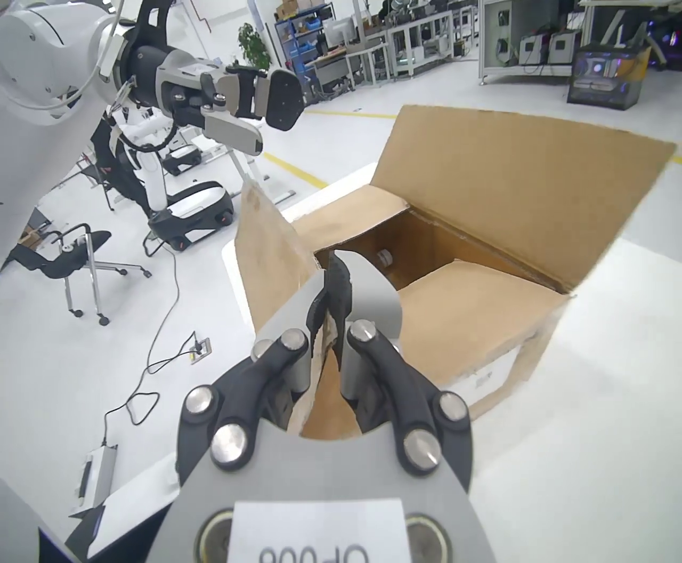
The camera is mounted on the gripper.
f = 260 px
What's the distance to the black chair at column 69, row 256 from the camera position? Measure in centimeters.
160.5 centimeters
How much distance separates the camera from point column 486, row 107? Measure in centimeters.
241.0 centimeters
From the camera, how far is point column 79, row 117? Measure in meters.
0.236 meters
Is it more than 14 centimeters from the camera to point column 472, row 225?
Yes
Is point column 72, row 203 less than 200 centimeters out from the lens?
No
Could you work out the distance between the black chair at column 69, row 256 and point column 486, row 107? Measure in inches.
145.2 inches
